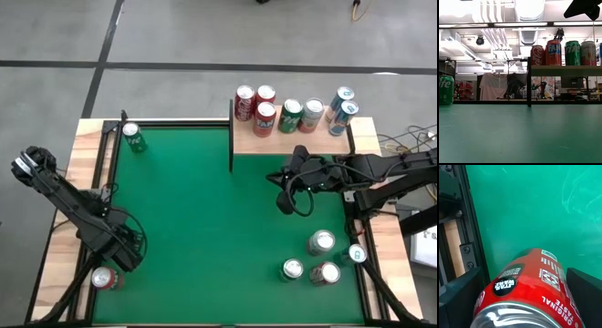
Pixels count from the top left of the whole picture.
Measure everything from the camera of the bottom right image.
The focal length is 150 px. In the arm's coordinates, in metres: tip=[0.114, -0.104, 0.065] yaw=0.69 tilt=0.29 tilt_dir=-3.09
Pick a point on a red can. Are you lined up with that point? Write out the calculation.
Red can: pixel (530, 289)
Going straight down, the gripper lands at: (524, 273)
Error right in the image ~ 0.009 m
Error up in the image ~ 0.004 m
Image right, in the arm's axes = (cos(yaw), sin(yaw)) = (cos(0.69), sin(0.69)) = (0.771, 0.637)
Image up, in the arm's axes = (-sin(yaw), cos(yaw)) = (-0.637, 0.771)
Move = error right * image right + error up * image up = 0.009 * (0.771, 0.637) + 0.004 * (-0.637, 0.771) = (0.004, 0.009) m
New position = tip + move = (0.114, -0.104) + (0.004, 0.009) = (0.118, -0.095) m
Distance to move = sqrt(0.004**2 + 0.009**2) = 0.010 m
Lined up (within 0.02 m)? 0.010 < 0.02, so yes
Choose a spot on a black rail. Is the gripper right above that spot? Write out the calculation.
Black rail: pixel (471, 242)
Going straight down, the gripper lands at: (524, 273)
Error right in the image ~ -0.073 m
Error up in the image ~ 0.012 m
Image right, in the arm's axes = (cos(yaw), sin(yaw)) = (cos(0.69), sin(0.69)) = (0.771, 0.637)
Image up, in the arm's axes = (-sin(yaw), cos(yaw)) = (-0.637, 0.771)
Move = error right * image right + error up * image up = -0.073 * (0.771, 0.637) + 0.012 * (-0.637, 0.771) = (-0.064, -0.037) m
New position = tip + move = (0.114, -0.104) + (-0.064, -0.037) = (0.050, -0.141) m
Distance to move = sqrt((-0.064)**2 + (-0.037)**2) = 0.074 m
Lined up (within 0.02 m)? 0.074 >= 0.02, so no
